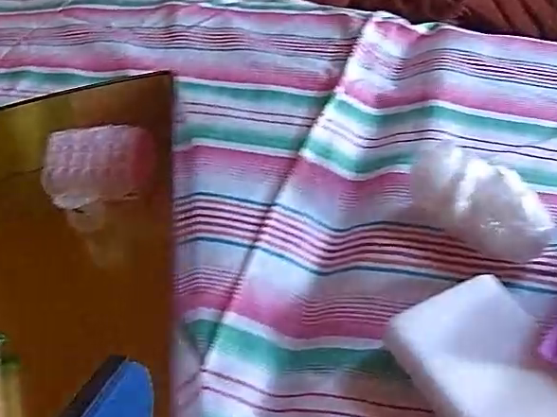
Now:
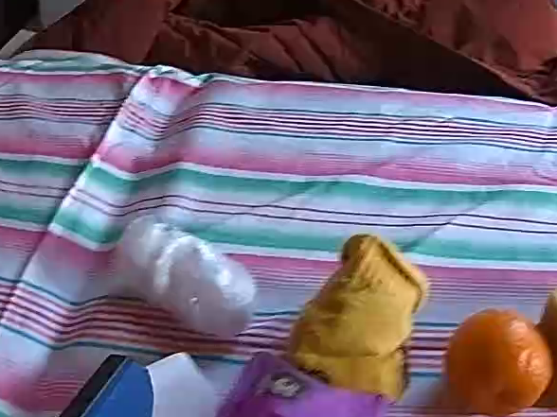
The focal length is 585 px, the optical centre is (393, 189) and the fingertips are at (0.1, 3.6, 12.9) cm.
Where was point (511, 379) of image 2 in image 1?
out of view
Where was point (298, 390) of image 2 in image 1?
out of view
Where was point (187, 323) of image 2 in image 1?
[477, 249]
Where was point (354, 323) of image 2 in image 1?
out of view
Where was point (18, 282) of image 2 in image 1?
[273, 205]
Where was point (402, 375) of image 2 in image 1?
out of view
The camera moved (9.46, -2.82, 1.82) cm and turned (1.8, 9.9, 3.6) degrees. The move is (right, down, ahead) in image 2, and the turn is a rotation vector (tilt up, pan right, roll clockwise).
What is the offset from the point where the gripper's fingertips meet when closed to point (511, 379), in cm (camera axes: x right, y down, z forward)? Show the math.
Match in image 1: out of view, so can't triangulate
Depth by eye ≈ 23.3 cm
Right of the camera ≈ 4.9 cm
Down from the camera ≈ 8.0 cm
Offset = (right, down, depth) - fingertips = (4.9, 8.0, 23.3) - (0.1, 3.6, 12.9) = (4.8, 4.4, 10.4) cm
Would the fingertips close on that exact spot? no
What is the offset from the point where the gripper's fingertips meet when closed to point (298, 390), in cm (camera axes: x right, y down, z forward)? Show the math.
Match in image 1: out of view, so can't triangulate
Depth by eye ≈ 20.7 cm
Right of the camera ≈ -3.5 cm
Down from the camera ≈ 7.5 cm
Offset = (right, down, depth) - fingertips = (-3.5, 7.5, 20.7) - (0.1, 3.6, 12.9) = (-3.6, 3.9, 7.8) cm
Would the fingertips close on that exact spot? no
